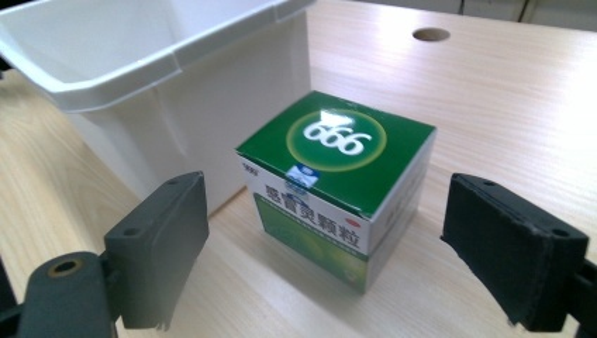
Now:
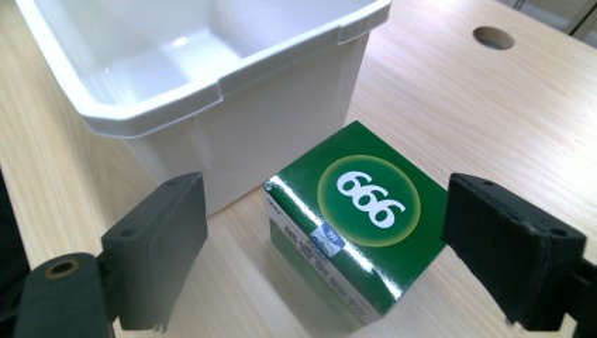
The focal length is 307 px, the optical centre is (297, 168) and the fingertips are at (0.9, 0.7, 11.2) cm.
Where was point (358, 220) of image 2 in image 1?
[329, 154]
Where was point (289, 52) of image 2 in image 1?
[233, 29]
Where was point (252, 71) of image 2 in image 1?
[203, 44]
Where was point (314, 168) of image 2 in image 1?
[280, 127]
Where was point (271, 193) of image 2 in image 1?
[243, 155]
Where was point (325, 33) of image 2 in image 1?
[262, 11]
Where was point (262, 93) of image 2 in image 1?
[220, 74]
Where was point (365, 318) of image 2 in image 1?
[362, 245]
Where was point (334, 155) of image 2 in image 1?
[297, 115]
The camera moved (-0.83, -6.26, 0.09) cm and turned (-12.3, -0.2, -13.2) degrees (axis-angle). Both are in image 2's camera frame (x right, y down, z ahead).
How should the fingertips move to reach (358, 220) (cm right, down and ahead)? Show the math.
Same point in image 1: (329, 154)
Lens distortion: small
With the camera's turn undone = (329, 154) rotated by (12.3, 0.2, 13.2) degrees = (341, 95)
Parallax in y = 95 - 220 = -125 px
Pixels from centre = 95 - 168 = -73 px
Depth = (focal length · move down - pixels from centre · move ahead) / parallax = (307 · (-6.26) - (-73) · 0.09) / (-125) = (-1921.82 - (-6.57)) / (-125) = -1915.25 / (-125) = 15.3 cm
Right of the camera = (x - centre x) · depth / focal length = (358 - 297) · 15.3 / 307 = 3.0 cm
Down from the camera = (y - centre y) · depth / focal length = (220 - 168) · 15.3 / 307 = 2.6 cm
From the fingertips = (right, down, depth) - fingertips = (3.0, 2.6, 15.3) - (0.9, 0.7, 11.2) = (2.1, 1.9, 4.1) cm
Between the fingers? no
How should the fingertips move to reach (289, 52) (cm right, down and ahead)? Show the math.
Same point in image 1: (233, 29)
Lens distortion: small
With the camera's turn undone = (233, 29) rotated by (12.3, 0.2, 13.2) degrees = (272, -73)
Parallax in y = -73 - 52 = -125 px
Pixels from centre = -73 - 168 = -241 px
Depth = (focal length · move down - pixels from centre · move ahead) / parallax = (307 · (-6.26) - (-241) · 0.09) / (-125) = (-1921.82 - (-21.69)) / (-125) = -1900.13 / (-125) = 15.2 cm
Right of the camera = (x - centre x) · depth / focal length = (289 - 297) · 15.2 / 307 = -0.4 cm
Down from the camera = (y - centre y) · depth / focal length = (52 - 168) · 15.2 / 307 = -5.7 cm
From the fingertips = (right, down, depth) - fingertips = (-0.4, -5.7, 15.2) - (0.9, 0.7, 11.2) = (-1.3, -6.4, 4.0) cm
Between the fingers? no
